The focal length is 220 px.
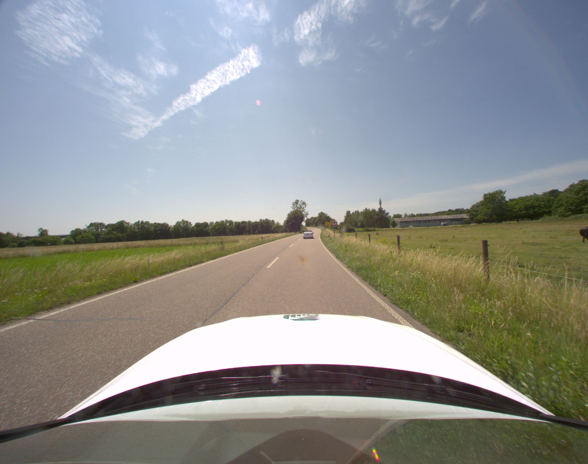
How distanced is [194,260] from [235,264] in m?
2.95

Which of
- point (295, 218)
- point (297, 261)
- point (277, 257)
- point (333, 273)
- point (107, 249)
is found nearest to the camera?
point (333, 273)

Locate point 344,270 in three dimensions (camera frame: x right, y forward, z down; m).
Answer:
(1.77, 8.49, 1.50)

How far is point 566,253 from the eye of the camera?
13509 millimetres

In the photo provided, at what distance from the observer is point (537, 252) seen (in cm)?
1437

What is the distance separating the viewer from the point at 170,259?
12.0m

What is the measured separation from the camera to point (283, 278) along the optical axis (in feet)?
23.2

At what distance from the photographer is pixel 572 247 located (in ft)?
47.5

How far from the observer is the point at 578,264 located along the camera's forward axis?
9976 millimetres

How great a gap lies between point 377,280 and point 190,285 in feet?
17.3

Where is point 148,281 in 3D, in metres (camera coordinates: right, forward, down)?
(-4.68, 6.90, 1.58)

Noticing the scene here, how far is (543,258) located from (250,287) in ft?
50.8

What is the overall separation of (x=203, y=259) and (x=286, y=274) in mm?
5882

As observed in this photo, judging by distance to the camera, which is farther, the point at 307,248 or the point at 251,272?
the point at 307,248

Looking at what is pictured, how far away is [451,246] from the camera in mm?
19670

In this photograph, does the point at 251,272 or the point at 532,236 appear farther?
the point at 532,236

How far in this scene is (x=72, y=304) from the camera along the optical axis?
15.6ft

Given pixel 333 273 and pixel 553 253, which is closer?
pixel 333 273

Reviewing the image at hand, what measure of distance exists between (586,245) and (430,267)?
18.9m

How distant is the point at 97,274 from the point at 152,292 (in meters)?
3.37

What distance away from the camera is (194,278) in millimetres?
7378

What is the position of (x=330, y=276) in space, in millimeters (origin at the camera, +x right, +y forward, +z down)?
(1062, 7284, 1509)

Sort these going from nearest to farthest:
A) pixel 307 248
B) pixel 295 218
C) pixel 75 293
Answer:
pixel 75 293, pixel 307 248, pixel 295 218
